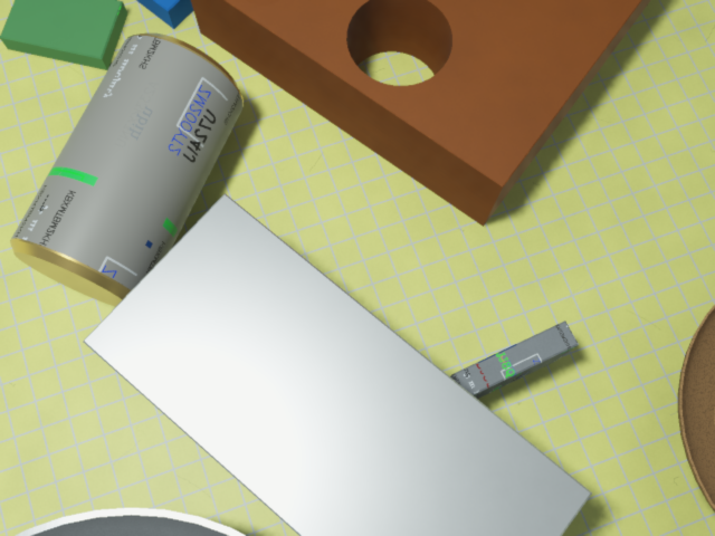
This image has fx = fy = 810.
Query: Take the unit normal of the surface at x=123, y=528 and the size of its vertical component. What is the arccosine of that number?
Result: Around 61°.
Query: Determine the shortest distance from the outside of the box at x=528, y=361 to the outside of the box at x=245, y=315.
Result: Around 0.5 cm.
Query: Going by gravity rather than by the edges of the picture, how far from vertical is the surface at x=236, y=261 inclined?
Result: Around 90°.
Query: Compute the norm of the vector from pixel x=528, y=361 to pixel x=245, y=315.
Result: Around 13.0 cm.
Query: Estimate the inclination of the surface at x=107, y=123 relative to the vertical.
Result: Around 76°.
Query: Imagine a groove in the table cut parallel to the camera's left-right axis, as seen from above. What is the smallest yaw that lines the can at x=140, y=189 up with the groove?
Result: Around 68°.
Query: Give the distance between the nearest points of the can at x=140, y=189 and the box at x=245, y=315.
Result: Around 1.3 cm.
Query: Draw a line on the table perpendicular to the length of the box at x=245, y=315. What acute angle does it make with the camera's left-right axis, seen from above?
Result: Around 54°.
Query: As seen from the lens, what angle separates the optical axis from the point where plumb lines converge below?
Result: Around 17°.
